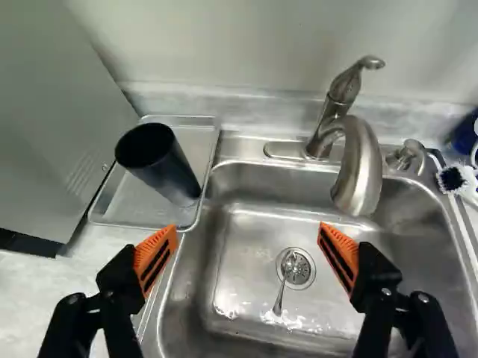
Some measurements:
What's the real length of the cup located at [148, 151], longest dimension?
16.4 centimeters
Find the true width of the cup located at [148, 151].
8.0 centimeters
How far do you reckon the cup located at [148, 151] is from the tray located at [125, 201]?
17.8 centimeters
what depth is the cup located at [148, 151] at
30.0 centimeters
